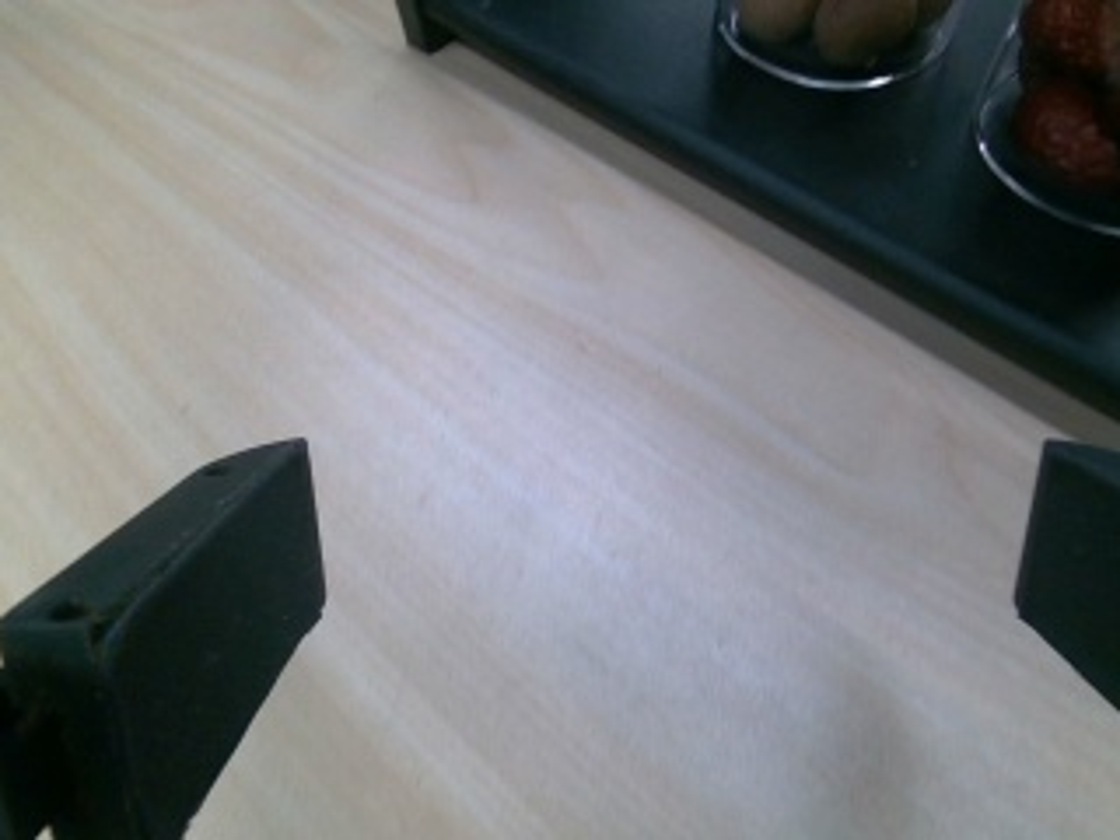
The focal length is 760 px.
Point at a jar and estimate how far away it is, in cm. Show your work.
Location: (834, 43)
Edges: (726, 45), (943, 45)
Size in the image = 943 - 726 = 217 px
Physical size ≈ 5.6 cm
Distance from the camera = focal length · physical size / size in the image = 760 · 5.6 / 217 = 19.6 cm
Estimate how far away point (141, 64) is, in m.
0.23
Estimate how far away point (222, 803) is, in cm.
12.2
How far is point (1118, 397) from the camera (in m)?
0.14
